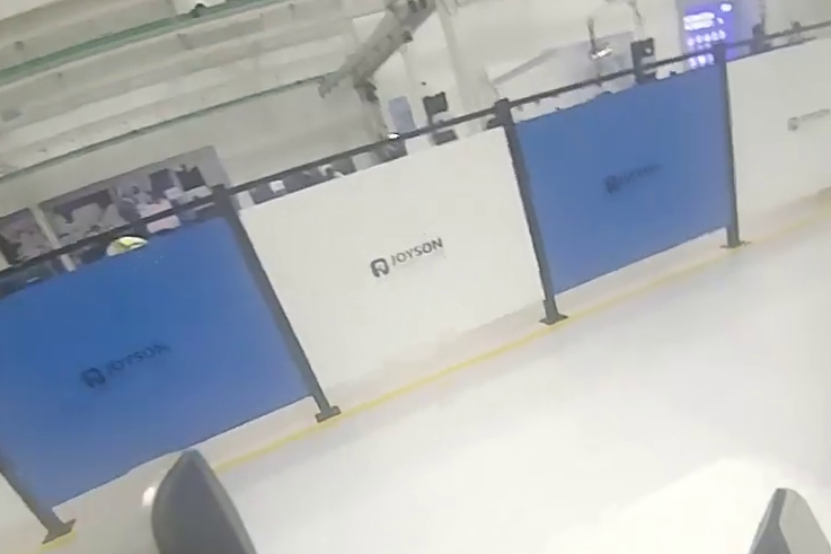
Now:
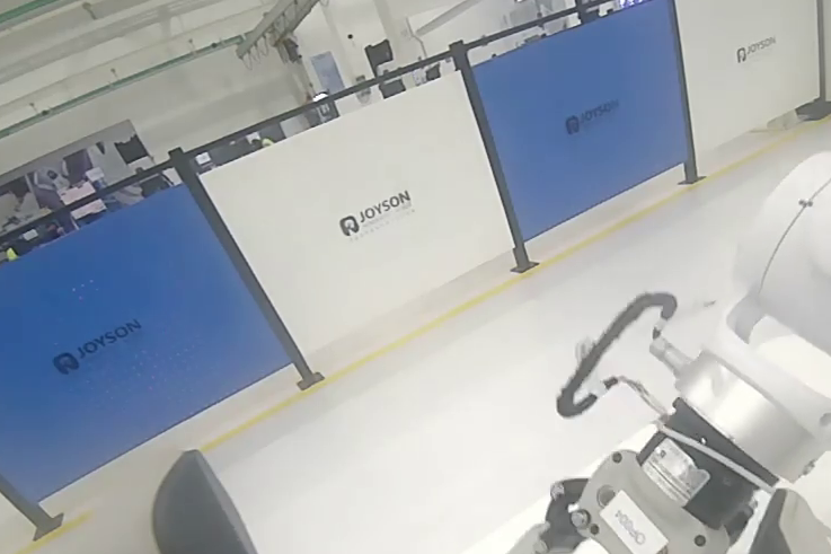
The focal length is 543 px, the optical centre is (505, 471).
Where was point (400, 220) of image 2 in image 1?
[431, 266]
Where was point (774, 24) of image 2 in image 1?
[830, 95]
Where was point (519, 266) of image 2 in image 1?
[548, 318]
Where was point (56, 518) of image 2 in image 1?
[68, 524]
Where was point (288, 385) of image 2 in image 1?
[305, 416]
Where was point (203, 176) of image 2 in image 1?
[242, 212]
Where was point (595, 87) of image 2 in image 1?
[640, 148]
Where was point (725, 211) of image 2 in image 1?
[762, 279]
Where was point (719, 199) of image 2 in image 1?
[761, 264]
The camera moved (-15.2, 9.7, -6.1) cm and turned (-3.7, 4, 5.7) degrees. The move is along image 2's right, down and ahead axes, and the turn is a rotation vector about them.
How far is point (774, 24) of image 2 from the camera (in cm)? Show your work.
Same point in image 1: (830, 95)
Lens distortion: too large to triangulate
Depth by eye: about 343.8 cm
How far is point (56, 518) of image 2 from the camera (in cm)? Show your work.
Same point in image 1: (68, 524)
Lens distortion: too large to triangulate
Depth by eye: about 259.4 cm
